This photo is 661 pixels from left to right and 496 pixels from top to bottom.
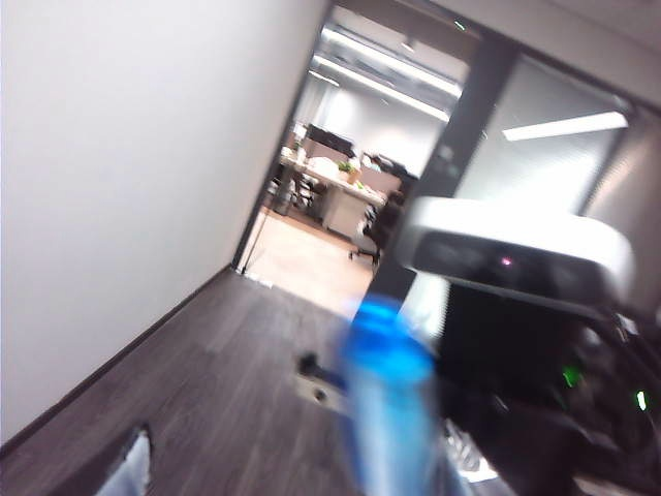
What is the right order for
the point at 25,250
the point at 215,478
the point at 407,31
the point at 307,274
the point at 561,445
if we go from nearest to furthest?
the point at 561,445 < the point at 25,250 < the point at 215,478 < the point at 407,31 < the point at 307,274

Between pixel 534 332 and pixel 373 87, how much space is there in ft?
14.443

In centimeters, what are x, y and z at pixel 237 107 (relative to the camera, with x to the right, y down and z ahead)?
(-42.6, -58.9, 195.9)

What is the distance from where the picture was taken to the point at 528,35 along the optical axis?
9.665 ft

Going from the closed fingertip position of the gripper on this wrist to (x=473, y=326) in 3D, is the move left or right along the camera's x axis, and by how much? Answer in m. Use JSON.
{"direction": "right", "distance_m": 0.068}

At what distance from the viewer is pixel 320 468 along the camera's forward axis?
6.188 ft

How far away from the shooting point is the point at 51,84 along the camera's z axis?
87.6 cm

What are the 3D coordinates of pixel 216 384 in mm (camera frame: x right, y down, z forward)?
(-554, 612, 2119)

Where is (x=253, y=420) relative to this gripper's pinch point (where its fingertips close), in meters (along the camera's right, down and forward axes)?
(-0.354, 0.687, 1.901)

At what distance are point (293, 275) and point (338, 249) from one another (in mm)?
1486

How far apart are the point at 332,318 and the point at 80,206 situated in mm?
2456

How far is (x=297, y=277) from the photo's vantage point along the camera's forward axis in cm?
395.7

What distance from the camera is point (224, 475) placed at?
5.418 feet

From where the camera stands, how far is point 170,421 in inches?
70.54

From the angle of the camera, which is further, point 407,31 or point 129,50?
point 407,31

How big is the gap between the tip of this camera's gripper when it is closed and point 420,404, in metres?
0.099

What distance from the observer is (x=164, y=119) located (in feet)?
4.536

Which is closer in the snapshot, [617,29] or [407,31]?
[617,29]

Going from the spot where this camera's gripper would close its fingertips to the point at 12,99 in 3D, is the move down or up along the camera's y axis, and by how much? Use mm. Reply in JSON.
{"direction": "up", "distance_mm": 293}

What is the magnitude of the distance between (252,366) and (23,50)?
1.868 m

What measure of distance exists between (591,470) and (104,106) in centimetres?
117.1

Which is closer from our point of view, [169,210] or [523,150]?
[169,210]

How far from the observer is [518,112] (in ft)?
10.207

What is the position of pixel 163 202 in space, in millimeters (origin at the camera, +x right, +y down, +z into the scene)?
(-619, -167, 1658)

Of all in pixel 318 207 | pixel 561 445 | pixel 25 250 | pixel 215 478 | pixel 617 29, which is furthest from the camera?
pixel 318 207

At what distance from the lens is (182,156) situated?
5.377 feet

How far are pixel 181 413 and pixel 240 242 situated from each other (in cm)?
176.7
